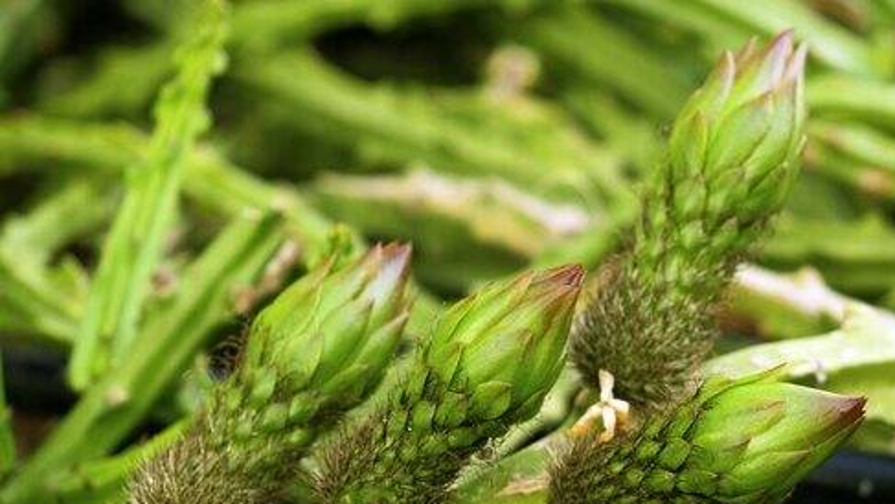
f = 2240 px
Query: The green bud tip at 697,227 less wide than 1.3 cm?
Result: Nope.
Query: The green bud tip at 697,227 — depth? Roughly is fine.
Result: The camera is 51 cm from the green bud tip at 697,227.
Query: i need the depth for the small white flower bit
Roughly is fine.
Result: Estimated at 48 cm.
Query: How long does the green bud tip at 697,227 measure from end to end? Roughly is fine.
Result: Around 9 cm, longest side.
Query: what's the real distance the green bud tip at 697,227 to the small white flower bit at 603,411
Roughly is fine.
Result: Around 6 cm.
